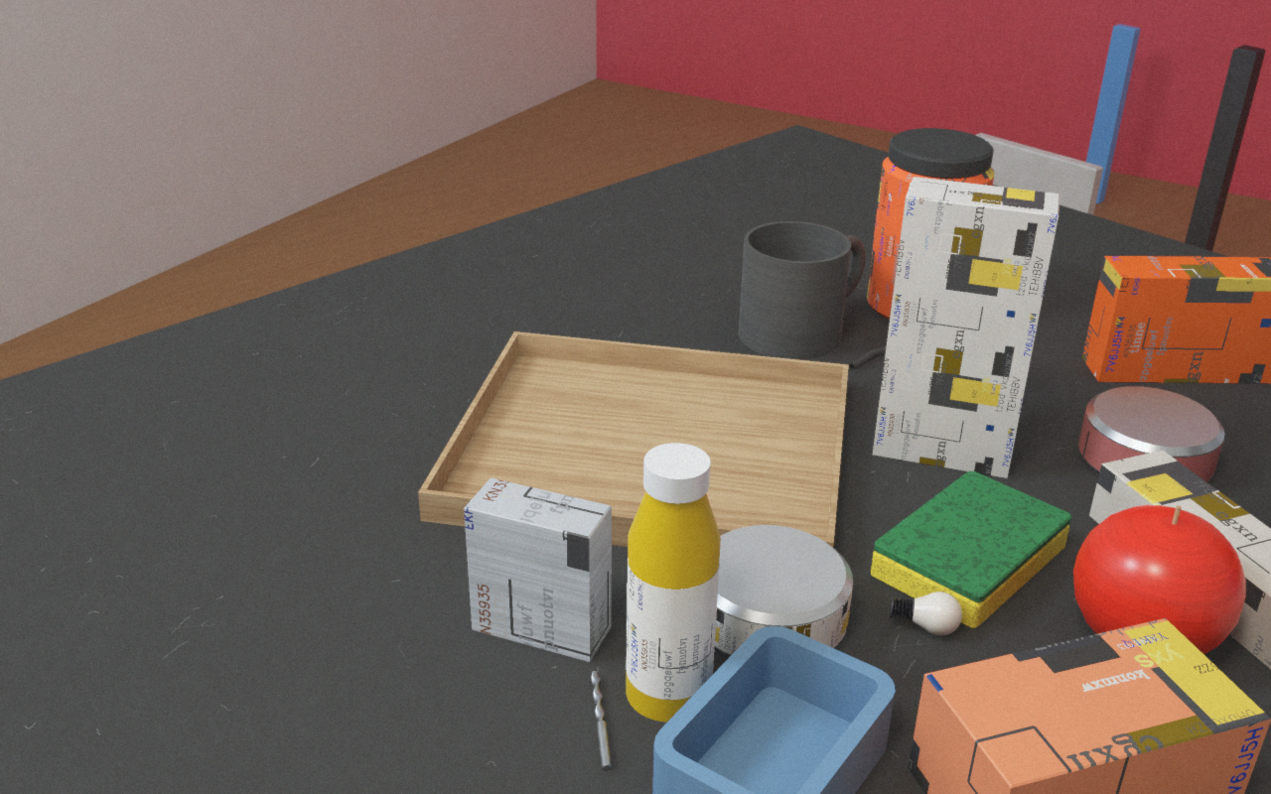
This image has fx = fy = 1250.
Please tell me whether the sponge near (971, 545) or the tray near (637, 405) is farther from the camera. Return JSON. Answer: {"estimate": "tray"}
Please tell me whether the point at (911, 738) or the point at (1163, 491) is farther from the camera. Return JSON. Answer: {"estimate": "point at (1163, 491)"}
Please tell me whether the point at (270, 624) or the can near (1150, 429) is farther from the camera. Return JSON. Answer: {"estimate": "can near (1150, 429)"}
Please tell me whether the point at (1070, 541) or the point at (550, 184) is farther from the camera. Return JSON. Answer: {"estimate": "point at (550, 184)"}
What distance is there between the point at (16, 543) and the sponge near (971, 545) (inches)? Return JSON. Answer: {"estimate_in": 21.8}
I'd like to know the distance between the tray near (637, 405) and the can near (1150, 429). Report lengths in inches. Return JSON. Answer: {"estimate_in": 13.2}
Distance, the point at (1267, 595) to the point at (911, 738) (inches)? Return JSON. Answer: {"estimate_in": 8.2}
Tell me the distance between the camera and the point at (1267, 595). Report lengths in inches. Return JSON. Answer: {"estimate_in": 25.6}
